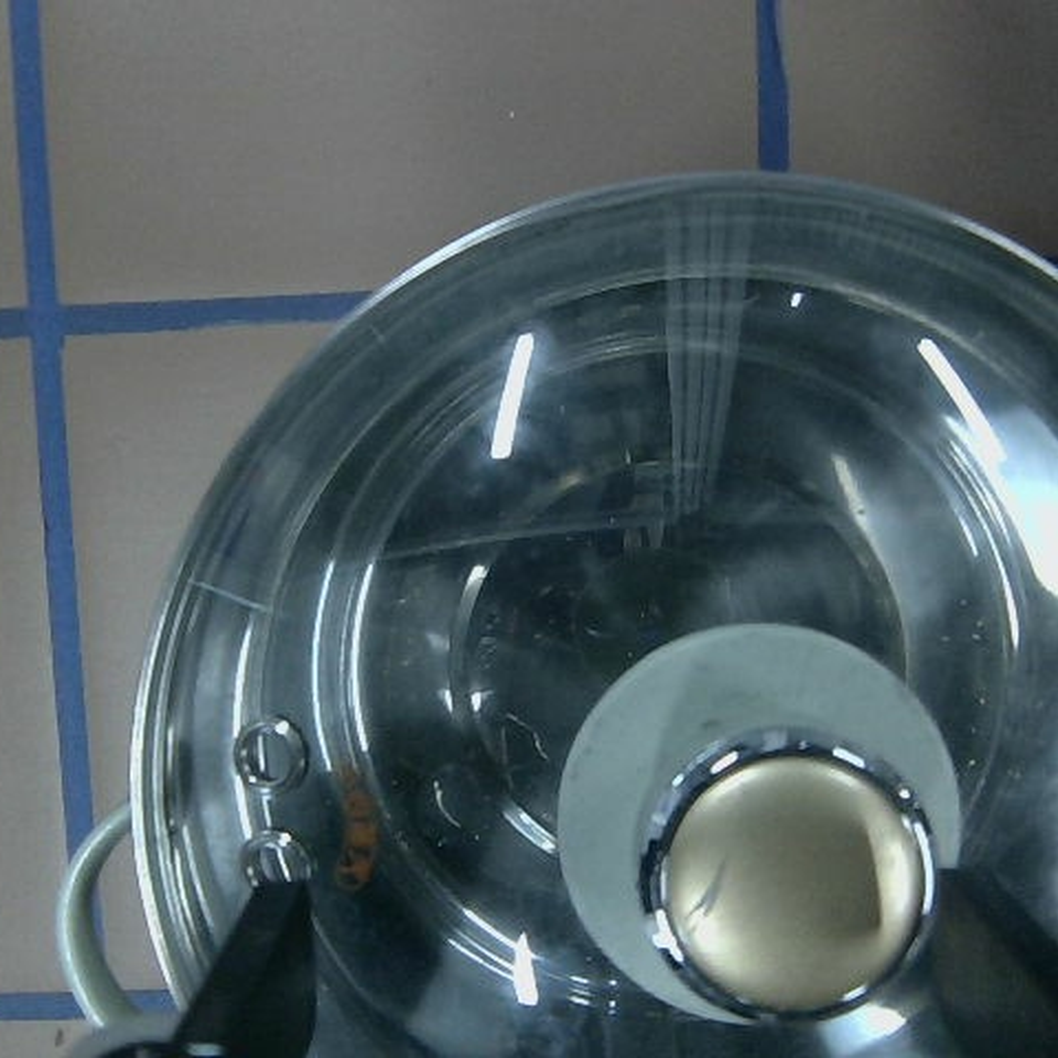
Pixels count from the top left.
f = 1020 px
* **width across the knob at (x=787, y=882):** 0.037 m
